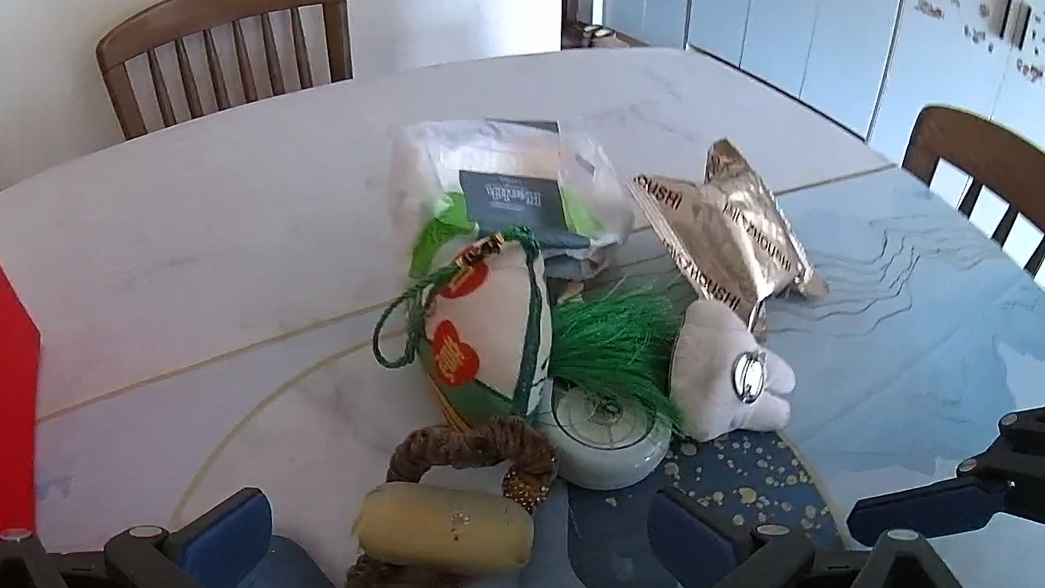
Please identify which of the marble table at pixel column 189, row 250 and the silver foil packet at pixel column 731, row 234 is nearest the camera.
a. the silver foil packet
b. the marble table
a

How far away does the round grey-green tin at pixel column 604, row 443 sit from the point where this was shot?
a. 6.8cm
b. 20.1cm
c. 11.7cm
b

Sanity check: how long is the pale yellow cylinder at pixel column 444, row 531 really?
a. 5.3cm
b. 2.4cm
a

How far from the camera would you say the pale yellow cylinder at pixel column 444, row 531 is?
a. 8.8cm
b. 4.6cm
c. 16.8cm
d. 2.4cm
c

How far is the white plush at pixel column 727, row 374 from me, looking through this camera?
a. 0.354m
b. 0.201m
b

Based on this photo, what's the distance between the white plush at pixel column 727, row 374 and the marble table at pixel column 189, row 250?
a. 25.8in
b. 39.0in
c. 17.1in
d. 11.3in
d

